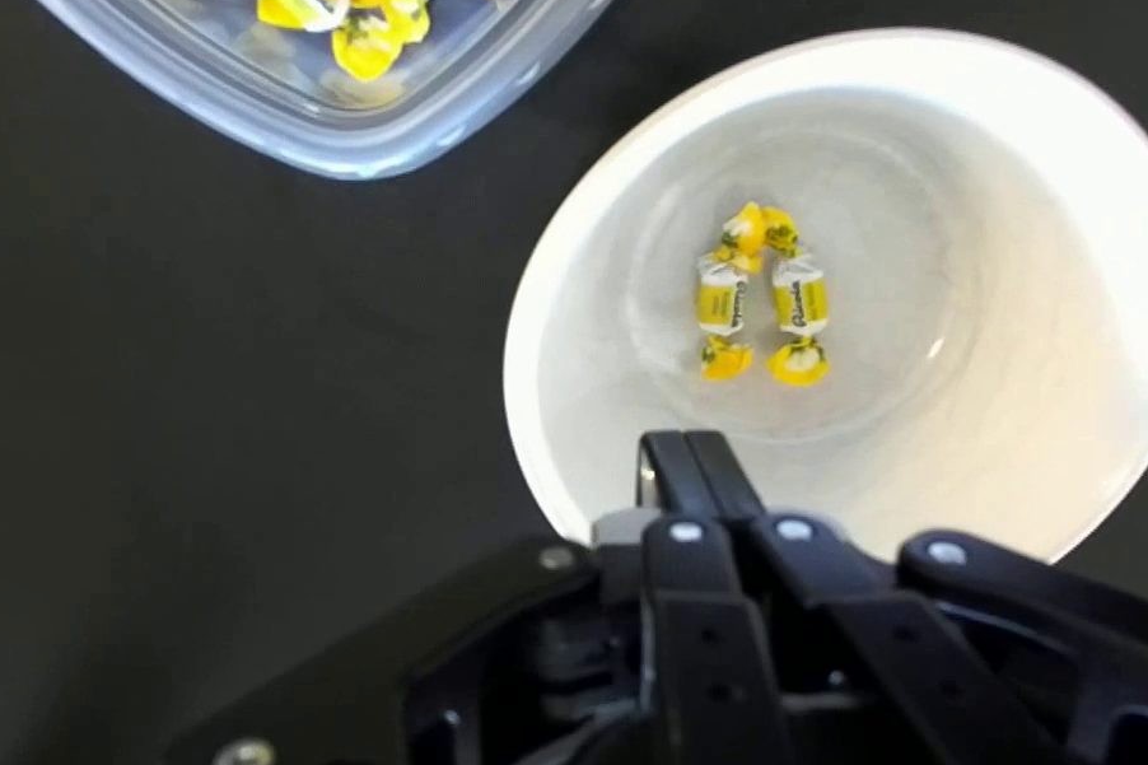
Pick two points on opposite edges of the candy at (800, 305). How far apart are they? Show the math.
Physical size: about 2.3 cm
Opposite edges: (795, 258), (804, 336)
Size in the image = sqrt((804 - 795)^2 + (336 - 258)^2) = 79 px
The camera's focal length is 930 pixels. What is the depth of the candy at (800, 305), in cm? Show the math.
Distance from the camera = focal length * physical size / size in the image = 930 * 2.3 / 79 = 27.1 cm
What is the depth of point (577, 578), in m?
0.119
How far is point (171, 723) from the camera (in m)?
0.402
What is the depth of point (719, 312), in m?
0.279
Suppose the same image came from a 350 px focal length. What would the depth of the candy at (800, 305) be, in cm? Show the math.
Distance from the camera = focal length * physical size / size in the image = 350 * 2.3 / 79 = 10.2 cm
